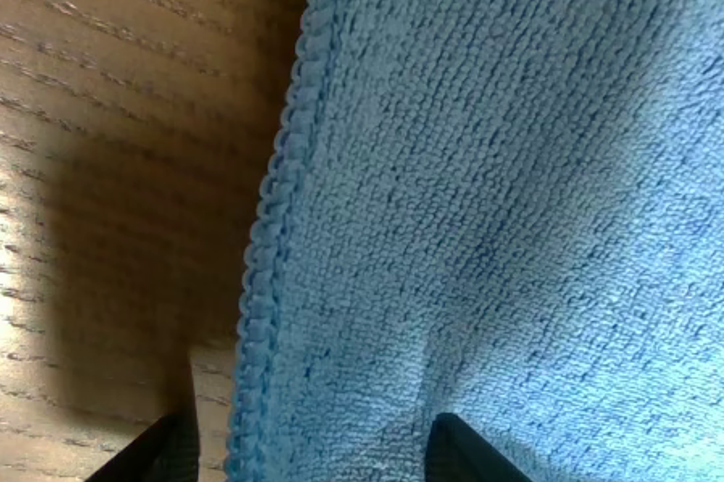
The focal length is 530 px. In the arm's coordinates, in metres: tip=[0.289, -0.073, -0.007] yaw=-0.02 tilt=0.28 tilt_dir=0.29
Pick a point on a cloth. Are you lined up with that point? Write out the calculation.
Cloth: at (534, 252)
Where the gripper would land: (302, 439)
Error right in the image ≈ 0.042 m
Error up in the image ≈ 0.033 m
Image right, in the arm's axes = (cos(yaw), sin(yaw)) = (cos(-0.02), sin(-0.02)) = (1.000, -0.020)
Image up, in the arm's axes = (-sin(yaw), cos(yaw)) = (0.020, 1.000)
Move = error right × image right + error up × image up = 0.042 × (1.000, -0.020) + 0.033 × (0.020, 1.000) = (0.043, 0.032) m
New position = tip + move = (0.289, -0.073) + (0.043, 0.032) = (0.332, -0.041) m
Distance to move = √(0.043² + 0.032²) = 0.054 m
Lined up (within 0.02 m)? 0.054 ≥ 0.02, so no
